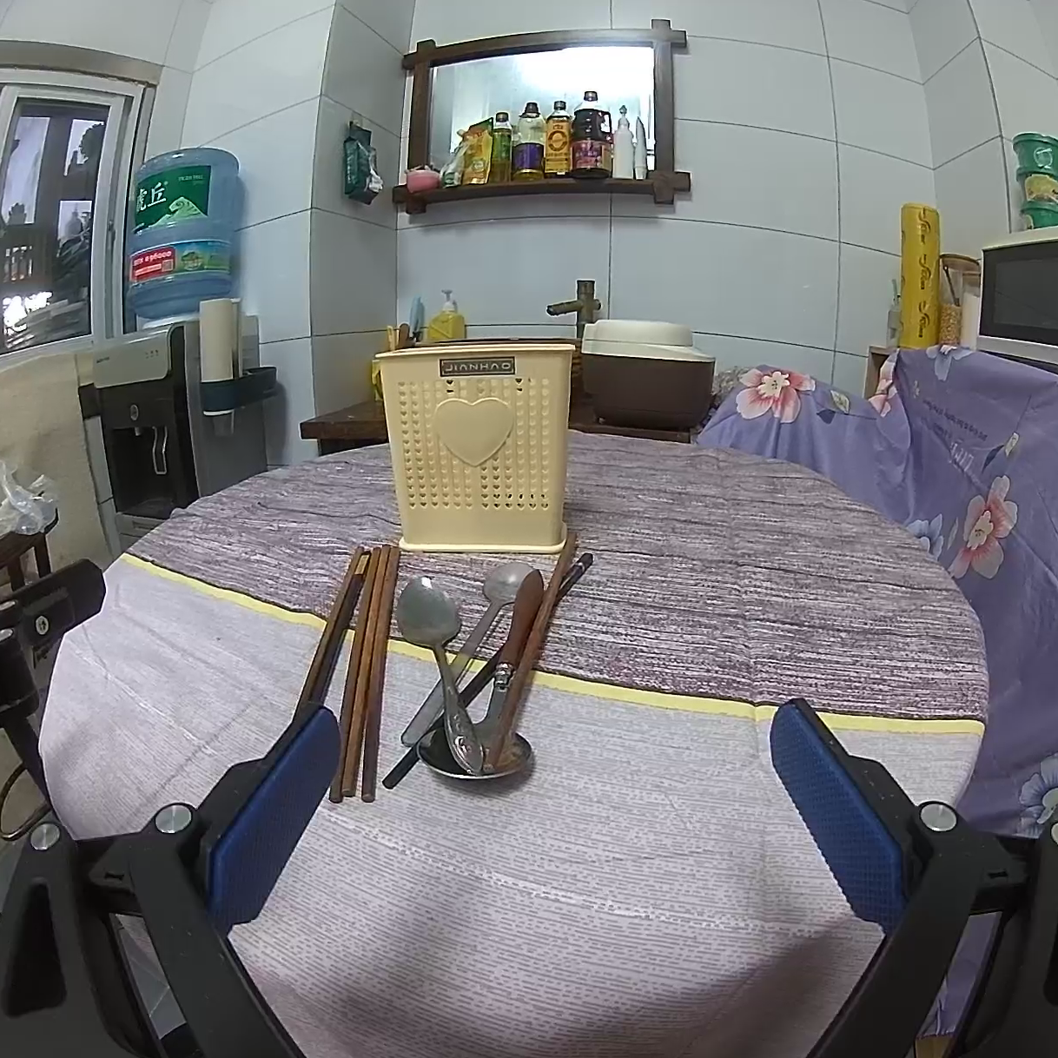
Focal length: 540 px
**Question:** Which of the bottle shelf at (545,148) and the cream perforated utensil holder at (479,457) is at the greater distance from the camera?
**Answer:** the bottle shelf

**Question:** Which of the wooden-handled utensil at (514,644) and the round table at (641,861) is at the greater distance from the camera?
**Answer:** the wooden-handled utensil

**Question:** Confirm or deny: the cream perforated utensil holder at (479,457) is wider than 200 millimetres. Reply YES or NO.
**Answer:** NO

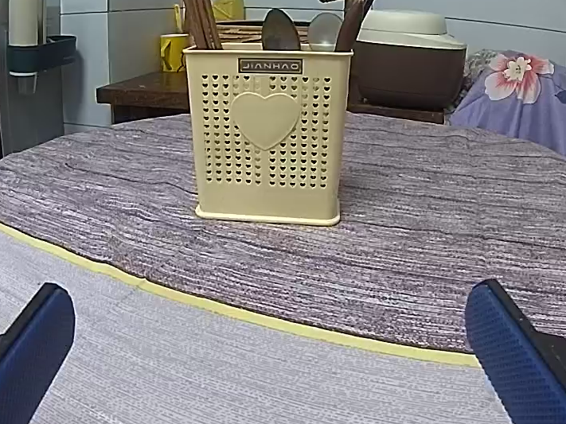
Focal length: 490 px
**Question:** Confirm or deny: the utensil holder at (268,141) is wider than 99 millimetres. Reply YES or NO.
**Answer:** YES

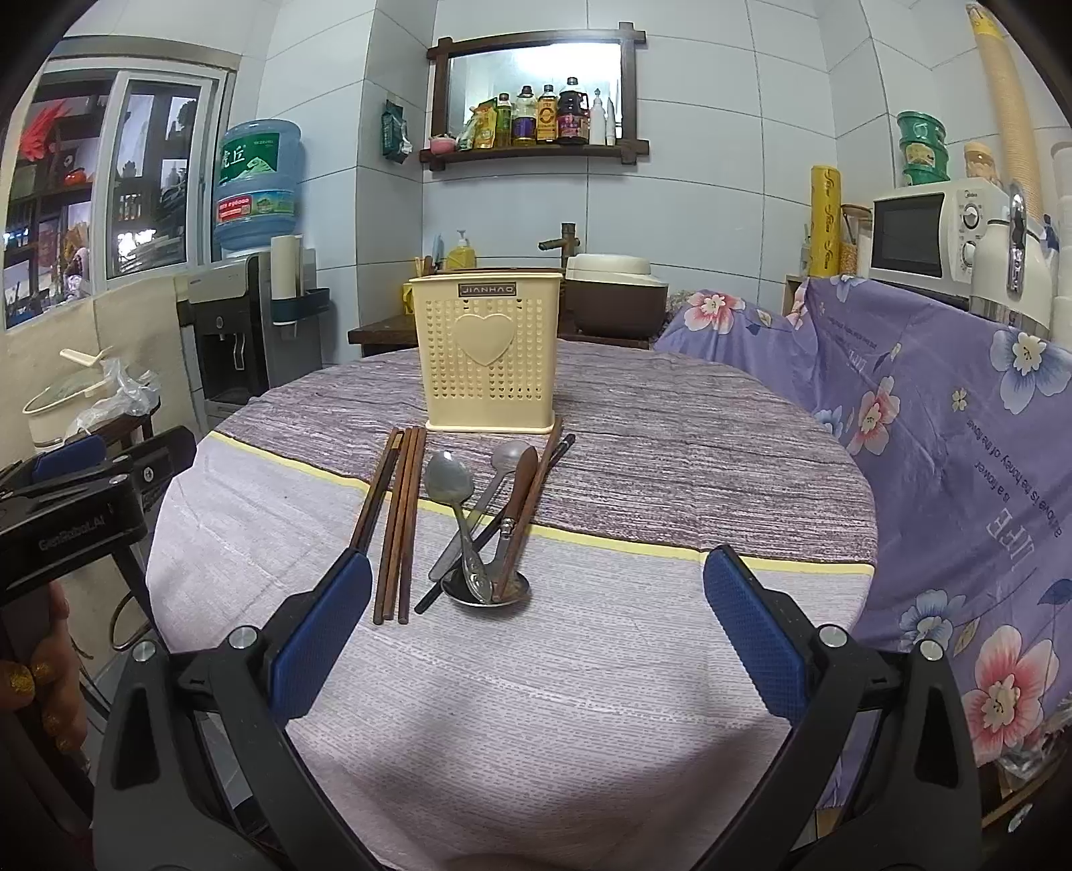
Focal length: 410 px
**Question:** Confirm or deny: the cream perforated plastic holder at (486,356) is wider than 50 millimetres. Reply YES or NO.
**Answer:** YES

